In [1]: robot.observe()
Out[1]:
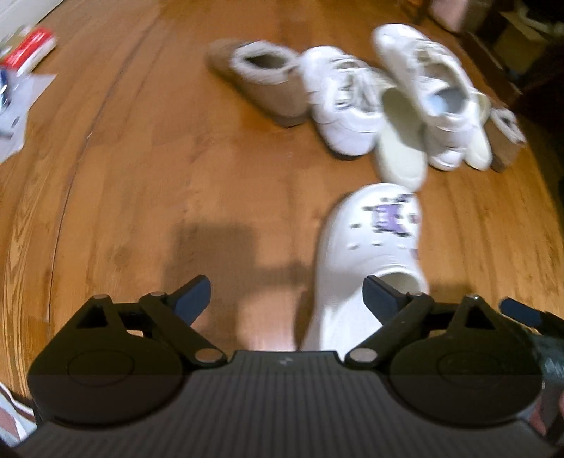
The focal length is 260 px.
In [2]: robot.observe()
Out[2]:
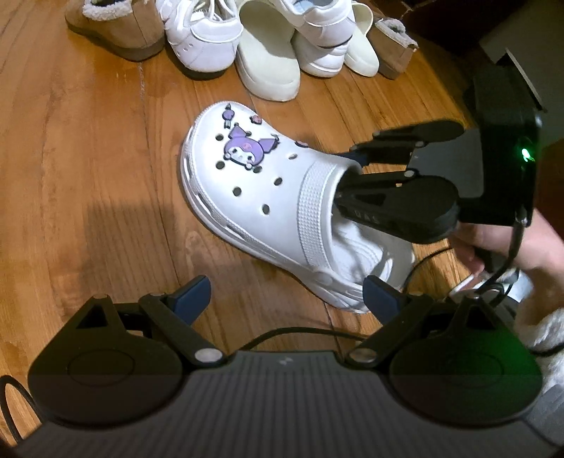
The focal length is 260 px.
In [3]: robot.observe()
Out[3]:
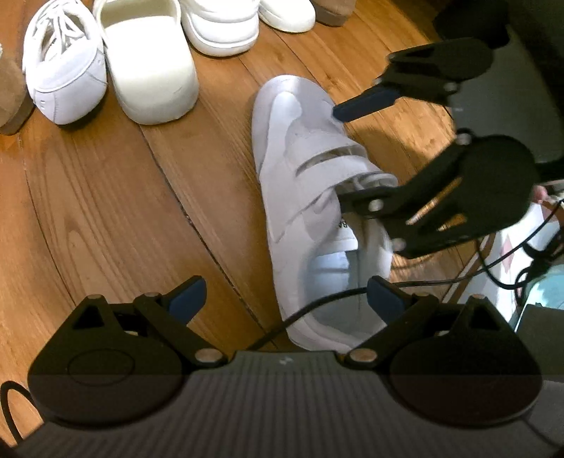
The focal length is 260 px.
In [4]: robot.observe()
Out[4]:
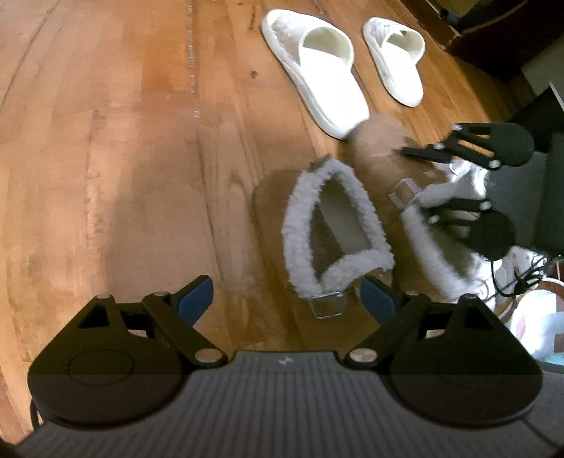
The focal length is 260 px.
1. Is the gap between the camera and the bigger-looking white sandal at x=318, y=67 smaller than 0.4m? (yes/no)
yes
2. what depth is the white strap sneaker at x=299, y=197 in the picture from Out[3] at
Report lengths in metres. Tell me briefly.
That's 0.177m.
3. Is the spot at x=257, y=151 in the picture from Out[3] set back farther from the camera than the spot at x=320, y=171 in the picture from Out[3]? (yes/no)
yes
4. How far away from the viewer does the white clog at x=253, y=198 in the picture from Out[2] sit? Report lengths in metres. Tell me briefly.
Its depth is about 0.201m.
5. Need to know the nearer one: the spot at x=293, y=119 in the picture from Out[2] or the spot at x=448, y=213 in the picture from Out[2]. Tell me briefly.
It looks like the spot at x=448, y=213 in the picture from Out[2] is nearer.
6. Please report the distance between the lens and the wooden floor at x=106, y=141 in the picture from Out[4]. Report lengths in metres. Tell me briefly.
Roughly 0.235m from the viewpoint.
